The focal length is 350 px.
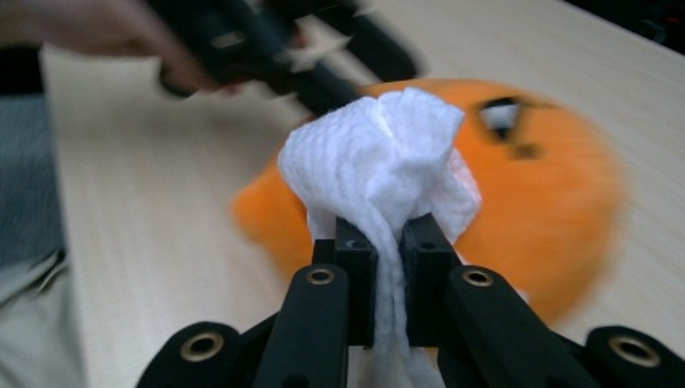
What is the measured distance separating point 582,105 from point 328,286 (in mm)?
339

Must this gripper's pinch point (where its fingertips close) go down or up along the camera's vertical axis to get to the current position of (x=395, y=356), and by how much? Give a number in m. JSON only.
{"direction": "down", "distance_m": 0.030}

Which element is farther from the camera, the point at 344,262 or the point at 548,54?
the point at 548,54

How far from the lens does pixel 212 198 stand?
202 mm

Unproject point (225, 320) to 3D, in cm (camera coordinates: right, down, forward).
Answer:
(-5.3, 5.7, 15.8)

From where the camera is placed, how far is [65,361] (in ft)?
0.755

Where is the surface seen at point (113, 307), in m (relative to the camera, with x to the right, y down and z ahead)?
(-0.103, 0.051, 0.157)

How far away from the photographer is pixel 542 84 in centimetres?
32.6

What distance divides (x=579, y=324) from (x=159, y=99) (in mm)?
298

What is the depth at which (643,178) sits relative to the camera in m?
0.250

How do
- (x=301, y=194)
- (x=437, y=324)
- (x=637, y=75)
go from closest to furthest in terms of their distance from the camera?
(x=437, y=324) → (x=301, y=194) → (x=637, y=75)

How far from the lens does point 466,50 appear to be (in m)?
0.356

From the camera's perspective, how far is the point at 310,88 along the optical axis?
0.450 feet

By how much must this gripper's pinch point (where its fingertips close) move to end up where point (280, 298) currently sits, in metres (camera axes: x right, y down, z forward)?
(-0.038, 0.043, 0.055)

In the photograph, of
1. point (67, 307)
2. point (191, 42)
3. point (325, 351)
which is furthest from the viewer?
point (67, 307)

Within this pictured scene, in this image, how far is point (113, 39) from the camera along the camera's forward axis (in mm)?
176

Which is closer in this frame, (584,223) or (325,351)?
(325,351)

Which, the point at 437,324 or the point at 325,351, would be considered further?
the point at 437,324

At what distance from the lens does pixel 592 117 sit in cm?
29.7

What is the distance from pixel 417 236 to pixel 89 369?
14.7cm

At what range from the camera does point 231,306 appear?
16.2cm

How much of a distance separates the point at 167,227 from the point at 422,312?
15.7 centimetres

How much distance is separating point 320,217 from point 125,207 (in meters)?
0.150

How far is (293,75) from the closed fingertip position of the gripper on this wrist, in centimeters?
6.2

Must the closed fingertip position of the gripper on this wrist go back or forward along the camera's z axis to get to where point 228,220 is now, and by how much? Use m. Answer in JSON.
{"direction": "forward", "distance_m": 0.081}

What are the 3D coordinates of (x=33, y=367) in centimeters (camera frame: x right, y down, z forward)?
(-20.1, 11.3, 22.8)

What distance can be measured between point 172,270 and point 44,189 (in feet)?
3.377
